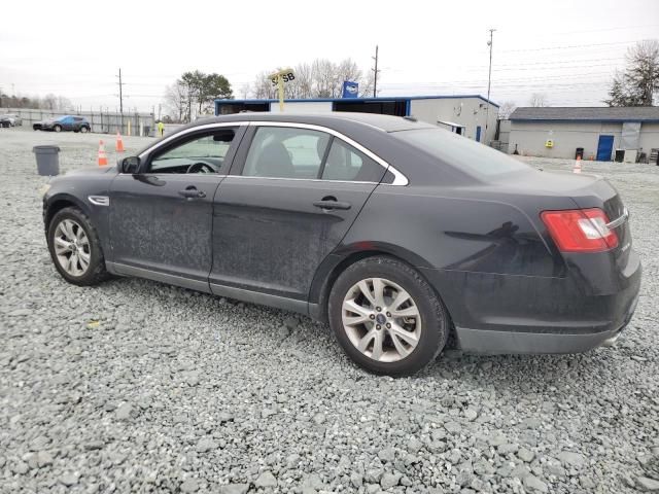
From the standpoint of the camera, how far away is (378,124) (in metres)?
3.57

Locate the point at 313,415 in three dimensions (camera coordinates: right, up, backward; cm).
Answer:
(-9, -91, -286)

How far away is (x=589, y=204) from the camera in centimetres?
284

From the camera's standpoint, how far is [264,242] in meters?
3.58

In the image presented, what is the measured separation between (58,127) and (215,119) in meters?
46.6

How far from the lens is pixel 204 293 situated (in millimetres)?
4695

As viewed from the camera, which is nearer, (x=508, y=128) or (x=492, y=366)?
(x=492, y=366)

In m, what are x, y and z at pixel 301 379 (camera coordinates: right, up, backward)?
(-0.17, -0.81, -3.25)

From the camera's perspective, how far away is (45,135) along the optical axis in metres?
34.3

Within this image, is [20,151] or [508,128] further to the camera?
[508,128]

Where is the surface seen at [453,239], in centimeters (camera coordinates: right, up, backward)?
(68, 4, -292)

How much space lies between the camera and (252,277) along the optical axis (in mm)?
3666

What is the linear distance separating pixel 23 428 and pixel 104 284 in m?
2.27

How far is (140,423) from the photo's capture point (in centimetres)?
273

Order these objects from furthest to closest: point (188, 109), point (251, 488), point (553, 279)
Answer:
point (188, 109), point (553, 279), point (251, 488)

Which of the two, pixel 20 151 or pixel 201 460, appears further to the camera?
pixel 20 151

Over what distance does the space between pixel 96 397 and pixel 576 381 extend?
9.27 ft

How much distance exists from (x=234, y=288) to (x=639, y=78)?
65864mm

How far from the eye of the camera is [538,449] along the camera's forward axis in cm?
260

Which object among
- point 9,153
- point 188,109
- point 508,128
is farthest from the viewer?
point 188,109

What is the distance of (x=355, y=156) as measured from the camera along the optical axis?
3.36 metres

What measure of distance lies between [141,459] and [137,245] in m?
2.16

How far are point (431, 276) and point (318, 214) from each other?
823 mm
